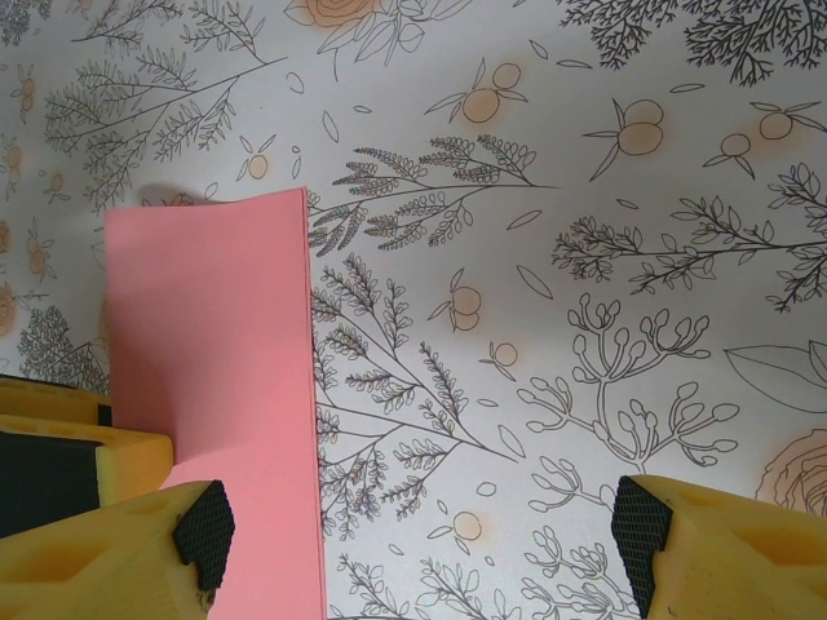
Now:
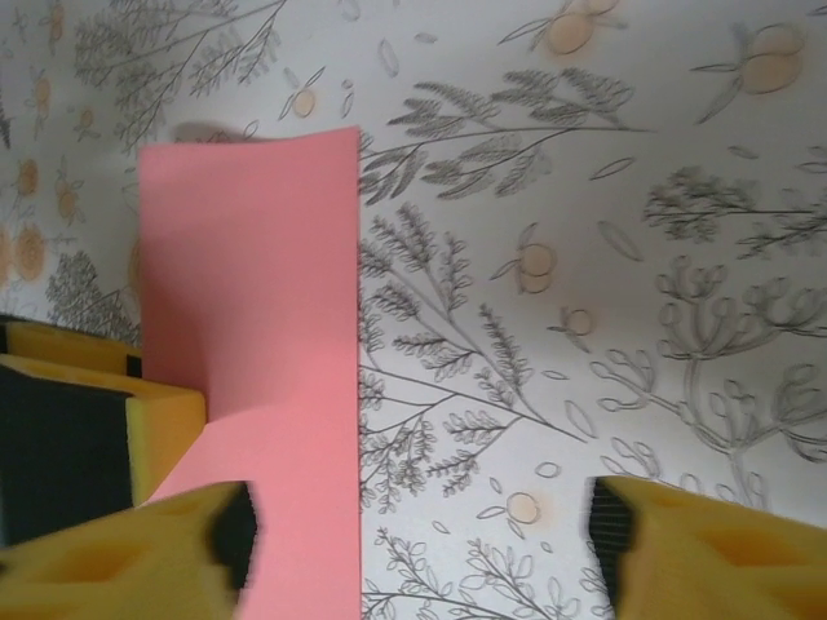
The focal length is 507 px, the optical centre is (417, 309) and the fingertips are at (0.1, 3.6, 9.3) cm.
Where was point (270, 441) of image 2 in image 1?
[236, 478]
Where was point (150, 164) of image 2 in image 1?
[116, 225]
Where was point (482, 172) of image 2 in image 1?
[415, 225]
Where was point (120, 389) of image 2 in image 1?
[90, 439]
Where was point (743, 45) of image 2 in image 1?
[620, 116]
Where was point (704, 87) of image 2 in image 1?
[594, 149]
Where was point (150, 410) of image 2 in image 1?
[119, 456]
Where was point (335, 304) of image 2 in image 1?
[292, 347]
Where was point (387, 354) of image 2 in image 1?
[340, 391]
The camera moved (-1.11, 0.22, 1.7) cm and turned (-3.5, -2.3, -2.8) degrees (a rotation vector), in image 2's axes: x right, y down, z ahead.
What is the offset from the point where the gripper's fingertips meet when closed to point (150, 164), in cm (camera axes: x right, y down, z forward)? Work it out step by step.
Same point in image 1: (116, 225)
Lens distortion: small
With the camera's turn undone = (116, 225) rotated by (3.5, 2.3, 2.8) degrees = (144, 181)
Shift in y = 181 − 164 = 17 px
Pixels from centre = 181 − 309 = -128 px
Depth = (focal length × move down − pixels from centre × move ahead) ÷ shift = (507 × 0.22 − (-128) × 1.7) ÷ 17 = (111.54 − (-217.6)) ÷ 17 = 329.14 ÷ 17 = 19.4 cm
Right of the camera = (x − centre x) × depth ÷ focal length = (150 − 417) × 19.4 ÷ 507 = -10.2 cm
Down from the camera = (y − centre y) × depth ÷ focal length = (164 − 309) × 19.4 ÷ 507 = -5.5 cm
Offset = (right, down, depth) − fingertips = (-10.2, -5.5, 19.4) − (0.1, 3.6, 9.3) = (-10.3, -9.1, 10.1) cm
If I closed now, would that point be between the fingertips? no
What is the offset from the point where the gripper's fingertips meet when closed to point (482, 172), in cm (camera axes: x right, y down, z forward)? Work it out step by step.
Same point in image 1: (415, 225)
Lens distortion: small
With the camera's turn undone = (415, 225) rotated by (3.5, 2.3, 2.8) degrees = (440, 193)
Shift in x = 440 − 482 = -42 px
Pixels from centre = 440 − 417 = 23 px
Depth = (focal length × move right − pixels from centre × move ahead) ÷ shift = (507 × (-1.11) − 23 × 1.7) ÷ (-42) = (-562.77 − 39.1) ÷ (-42) = -601.87 ÷ (-42) = 14.3 cm
Right of the camera = (x − centre x) × depth ÷ focal length = (482 − 417) × 14.3 ÷ 507 = 1.8 cm
Down from the camera = (y − centre y) × depth ÷ focal length = (172 − 309) × 14.3 ÷ 507 = -3.9 cm
Offset = (right, down, depth) − fingertips = (1.8, -3.9, 14.3) − (0.1, 3.6, 9.3) = (1.7, -7.5, 5.0) cm
If I closed now, would that point be between the fingertips? no
